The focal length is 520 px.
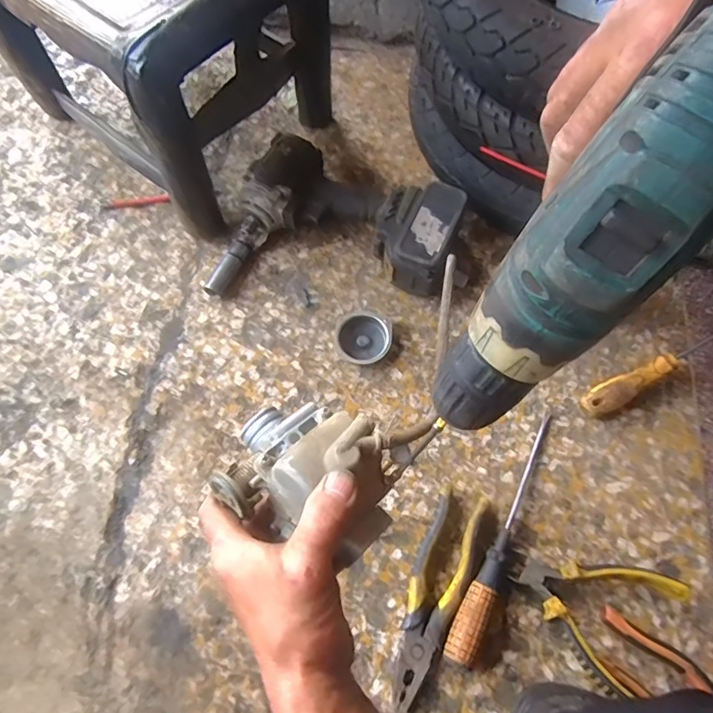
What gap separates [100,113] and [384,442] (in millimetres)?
665

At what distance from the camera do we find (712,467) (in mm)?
529

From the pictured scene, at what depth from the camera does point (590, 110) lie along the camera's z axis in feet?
0.64

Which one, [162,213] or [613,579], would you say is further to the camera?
[162,213]

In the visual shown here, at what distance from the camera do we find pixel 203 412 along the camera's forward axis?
0.56 metres

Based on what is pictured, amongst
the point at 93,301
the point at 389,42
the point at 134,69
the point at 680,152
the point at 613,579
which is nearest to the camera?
the point at 680,152

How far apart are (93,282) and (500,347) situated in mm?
547

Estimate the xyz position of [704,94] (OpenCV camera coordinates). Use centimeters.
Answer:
(9.6, -7.2, 14.3)

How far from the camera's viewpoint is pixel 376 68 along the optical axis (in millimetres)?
722

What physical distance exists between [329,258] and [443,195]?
0.15 metres

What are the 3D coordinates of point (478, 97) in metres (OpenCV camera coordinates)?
(0.121, -0.256, 0.510)

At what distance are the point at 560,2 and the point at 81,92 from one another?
2.065ft

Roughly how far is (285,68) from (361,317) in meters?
0.29

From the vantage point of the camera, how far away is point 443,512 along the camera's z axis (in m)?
0.51

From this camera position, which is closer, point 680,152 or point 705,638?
point 680,152

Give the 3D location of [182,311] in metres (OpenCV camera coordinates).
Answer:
(-0.201, -0.052, 0.599)

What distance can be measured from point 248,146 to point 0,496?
0.50 metres

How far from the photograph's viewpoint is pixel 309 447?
301 mm

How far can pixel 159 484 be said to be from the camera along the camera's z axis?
0.53m

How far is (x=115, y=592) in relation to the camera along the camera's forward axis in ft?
1.62

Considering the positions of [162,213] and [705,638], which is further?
[162,213]

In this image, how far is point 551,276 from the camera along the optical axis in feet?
0.60

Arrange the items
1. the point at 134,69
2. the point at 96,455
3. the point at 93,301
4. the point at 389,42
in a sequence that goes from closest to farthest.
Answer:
the point at 134,69, the point at 96,455, the point at 93,301, the point at 389,42
